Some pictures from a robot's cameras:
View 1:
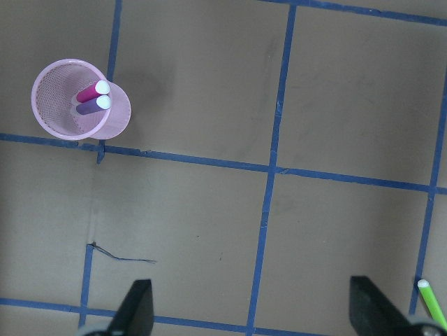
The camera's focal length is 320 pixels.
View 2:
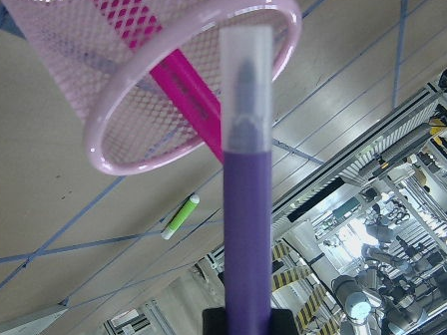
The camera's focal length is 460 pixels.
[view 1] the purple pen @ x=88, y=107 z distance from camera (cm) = 37
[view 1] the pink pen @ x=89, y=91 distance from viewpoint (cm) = 37
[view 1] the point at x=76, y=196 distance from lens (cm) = 47
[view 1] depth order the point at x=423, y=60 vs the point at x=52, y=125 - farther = point at x=423, y=60
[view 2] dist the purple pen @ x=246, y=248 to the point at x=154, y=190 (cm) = 44
